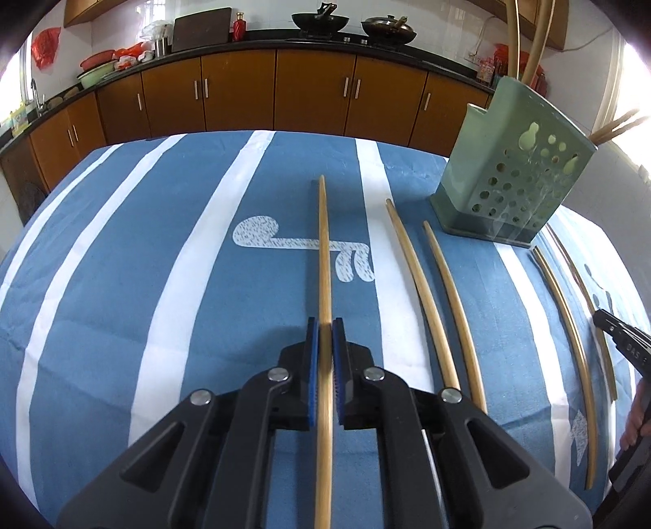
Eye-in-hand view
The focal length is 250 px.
depth reading for the spot at pixel x=248, y=180:
21.2 centimetres
Distance (the spot at pixel x=167, y=217, the spot at pixel x=278, y=442):
18.1 centimetres
dist the spot at pixel x=248, y=180 to the spot at pixel x=448, y=292:
19.0 centimetres
